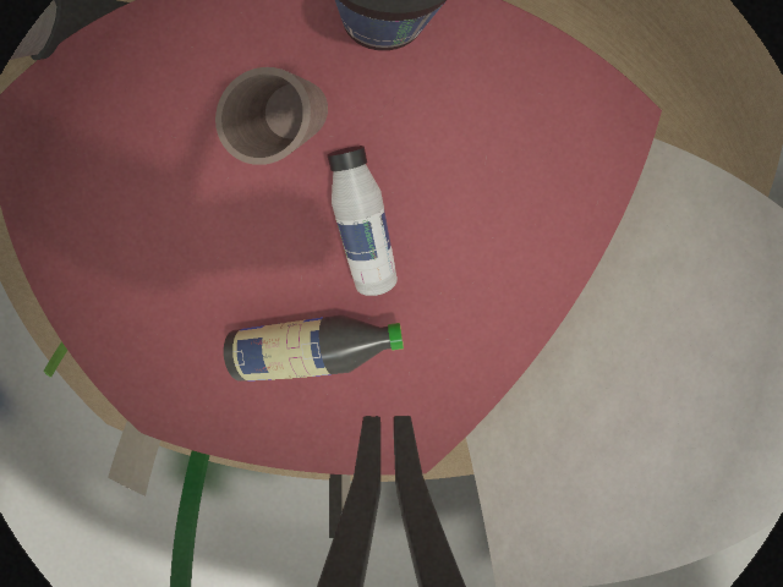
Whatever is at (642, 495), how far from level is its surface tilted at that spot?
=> around 90°
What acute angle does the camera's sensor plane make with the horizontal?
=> around 39°
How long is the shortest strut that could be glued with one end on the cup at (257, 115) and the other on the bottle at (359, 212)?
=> around 2cm
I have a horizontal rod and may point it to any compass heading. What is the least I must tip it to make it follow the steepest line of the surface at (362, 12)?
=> around 89°
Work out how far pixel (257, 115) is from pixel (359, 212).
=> around 11cm
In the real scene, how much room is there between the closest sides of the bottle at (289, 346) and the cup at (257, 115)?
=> around 18cm
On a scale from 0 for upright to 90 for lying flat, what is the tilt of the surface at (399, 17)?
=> around 1°
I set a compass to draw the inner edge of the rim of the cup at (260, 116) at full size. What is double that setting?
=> around 5cm
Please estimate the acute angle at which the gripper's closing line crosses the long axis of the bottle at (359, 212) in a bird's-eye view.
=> around 81°
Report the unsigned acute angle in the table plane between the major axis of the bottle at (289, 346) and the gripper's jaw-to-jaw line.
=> around 8°
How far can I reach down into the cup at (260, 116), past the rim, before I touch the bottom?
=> around 7cm
